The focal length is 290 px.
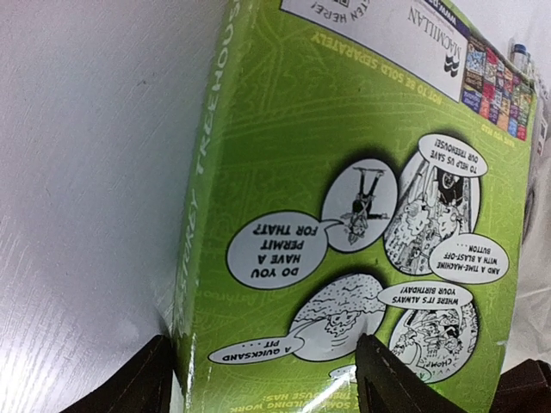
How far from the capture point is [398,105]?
71 millimetres

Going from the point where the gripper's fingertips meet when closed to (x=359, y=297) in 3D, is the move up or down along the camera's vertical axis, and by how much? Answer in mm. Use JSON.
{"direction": "up", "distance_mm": 21}

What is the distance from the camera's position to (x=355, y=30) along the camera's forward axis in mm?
61

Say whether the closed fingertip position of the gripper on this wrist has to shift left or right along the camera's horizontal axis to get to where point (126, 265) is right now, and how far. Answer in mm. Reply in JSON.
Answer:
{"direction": "left", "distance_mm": 41}

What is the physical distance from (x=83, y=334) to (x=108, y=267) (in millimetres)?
30

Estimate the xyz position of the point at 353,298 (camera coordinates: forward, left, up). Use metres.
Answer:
(0.085, -0.027, -0.030)

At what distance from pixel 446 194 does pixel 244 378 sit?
89 mm

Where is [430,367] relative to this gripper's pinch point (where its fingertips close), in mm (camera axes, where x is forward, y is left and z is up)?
(10, -73, -23)

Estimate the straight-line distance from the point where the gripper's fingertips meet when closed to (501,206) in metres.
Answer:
0.11

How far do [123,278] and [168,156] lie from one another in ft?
0.13

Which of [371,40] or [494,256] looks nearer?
[371,40]

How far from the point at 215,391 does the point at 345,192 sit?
0.238ft

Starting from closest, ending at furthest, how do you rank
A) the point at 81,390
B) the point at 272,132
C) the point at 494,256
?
the point at 272,132 → the point at 81,390 → the point at 494,256

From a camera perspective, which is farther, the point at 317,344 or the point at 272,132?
the point at 317,344

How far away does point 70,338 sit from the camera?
0.07 meters

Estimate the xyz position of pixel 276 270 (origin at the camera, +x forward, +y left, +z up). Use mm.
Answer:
(71, -2, -17)

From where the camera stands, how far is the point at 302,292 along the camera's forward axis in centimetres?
7.6

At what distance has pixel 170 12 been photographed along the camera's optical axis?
0.06 metres

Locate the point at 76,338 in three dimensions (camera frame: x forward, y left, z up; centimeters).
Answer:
(7.6, 6.4, -4.6)

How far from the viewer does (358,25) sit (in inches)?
2.38

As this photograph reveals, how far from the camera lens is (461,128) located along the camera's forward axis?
8.2 cm

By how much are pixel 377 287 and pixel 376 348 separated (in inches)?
0.79

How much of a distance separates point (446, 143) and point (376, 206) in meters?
0.03

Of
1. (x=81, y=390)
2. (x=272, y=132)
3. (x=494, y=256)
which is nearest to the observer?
(x=272, y=132)

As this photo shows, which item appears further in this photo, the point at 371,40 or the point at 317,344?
the point at 317,344

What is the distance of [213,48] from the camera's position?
66mm

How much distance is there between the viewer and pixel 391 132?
2.84 inches
